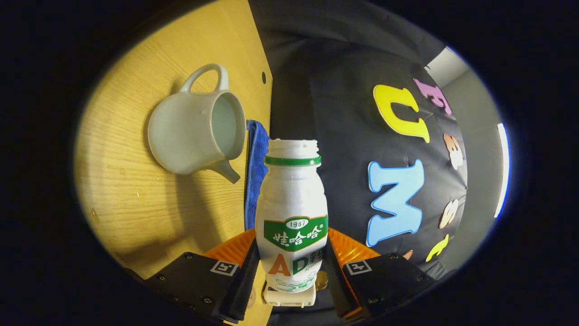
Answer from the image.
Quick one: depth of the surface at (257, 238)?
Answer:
Roughly 9.7 cm.
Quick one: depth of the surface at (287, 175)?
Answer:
Roughly 8.4 cm.
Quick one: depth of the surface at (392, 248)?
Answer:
Roughly 38.6 cm.
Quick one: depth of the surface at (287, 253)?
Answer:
Roughly 8.3 cm.
